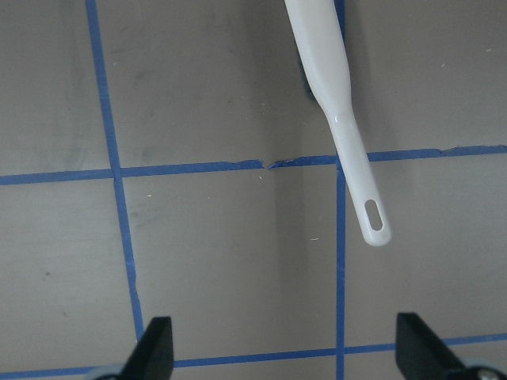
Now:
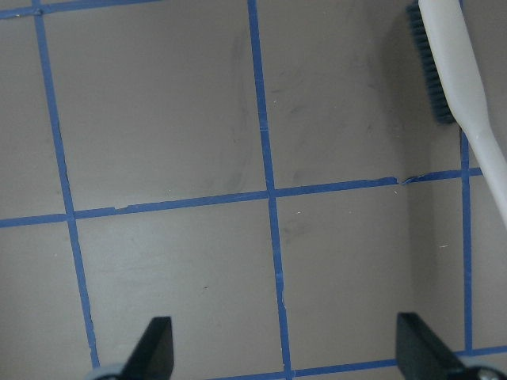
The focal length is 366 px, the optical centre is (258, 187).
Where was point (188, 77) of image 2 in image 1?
[7, 28]
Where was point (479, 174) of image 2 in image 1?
hidden
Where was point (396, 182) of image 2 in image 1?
[261, 166]
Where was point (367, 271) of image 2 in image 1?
[230, 262]
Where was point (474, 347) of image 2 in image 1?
[346, 345]
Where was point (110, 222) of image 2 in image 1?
out of view
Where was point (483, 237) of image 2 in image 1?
[359, 230]
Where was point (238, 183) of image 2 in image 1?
[77, 159]
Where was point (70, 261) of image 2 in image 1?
out of view
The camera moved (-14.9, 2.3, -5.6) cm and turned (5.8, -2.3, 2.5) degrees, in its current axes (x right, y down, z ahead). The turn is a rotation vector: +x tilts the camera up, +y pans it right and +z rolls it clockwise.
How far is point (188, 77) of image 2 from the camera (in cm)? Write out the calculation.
Same point in image 1: (7, 28)
Lens distortion: small
Corrected for the turn = (7, 28) rotated by (-5.8, 2.3, -2.5) degrees = (31, 84)
Parallax in x = 31 - 188 = -157 px
Pixels from centre = 31 - 258 = -227 px
Depth = (focal length · move right - pixels from centre · move ahead) / parallax = (366 · (-14.9) - (-227) · (-5.6)) / (-157) = (-5453.4 - 1271.2) / (-157) = -6724.6 / (-157) = 42.8 cm
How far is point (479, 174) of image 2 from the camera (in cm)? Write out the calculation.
Same point in image 1: hidden, so can't triangulate
Estimated depth ≈ 44.7 cm
